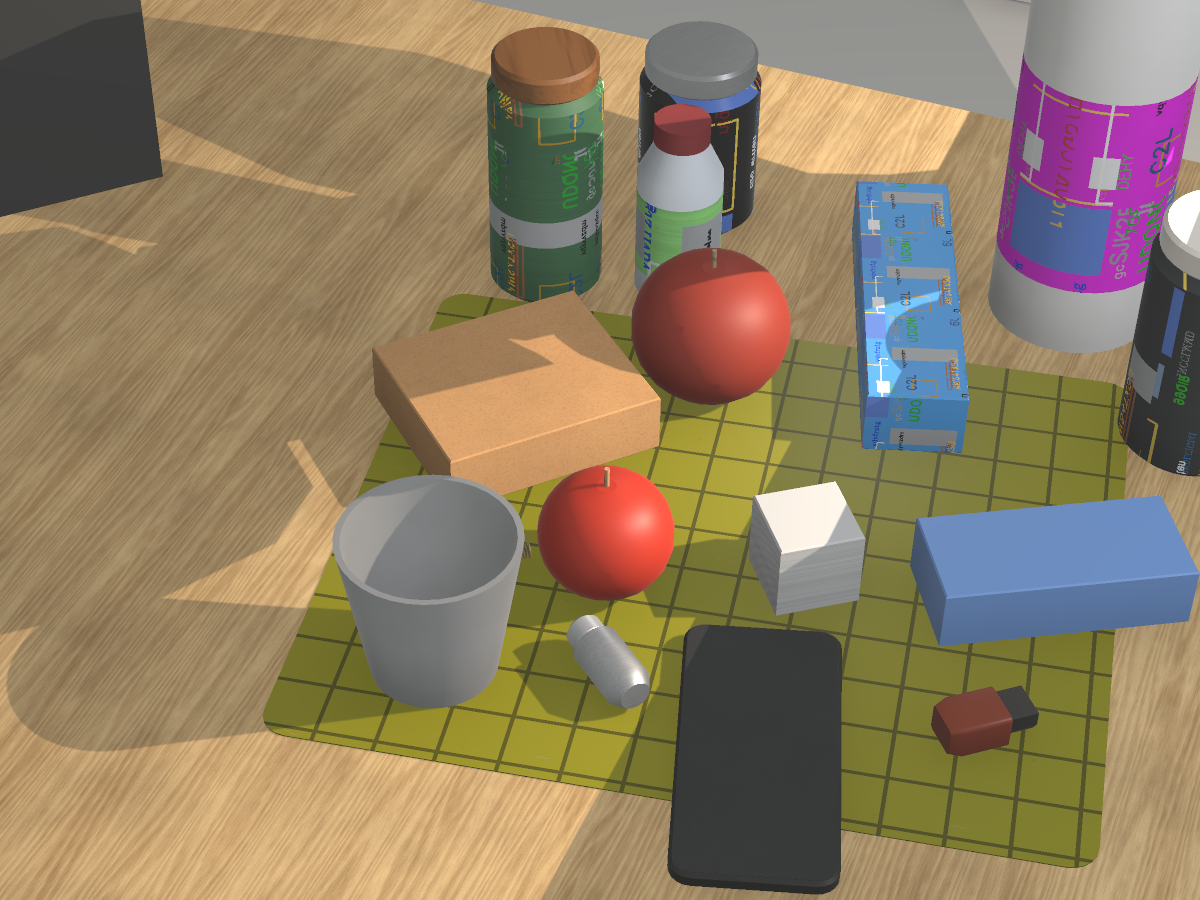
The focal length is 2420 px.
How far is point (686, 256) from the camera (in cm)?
123.0
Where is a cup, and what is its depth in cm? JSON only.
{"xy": [430, 561], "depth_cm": 111.3}
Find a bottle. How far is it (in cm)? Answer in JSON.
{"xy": [677, 190], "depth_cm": 127.1}
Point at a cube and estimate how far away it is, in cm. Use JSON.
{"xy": [806, 548], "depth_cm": 111.2}
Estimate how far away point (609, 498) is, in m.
1.110
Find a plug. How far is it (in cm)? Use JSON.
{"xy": [608, 662], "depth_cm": 108.3}
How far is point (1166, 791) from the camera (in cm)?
105.7
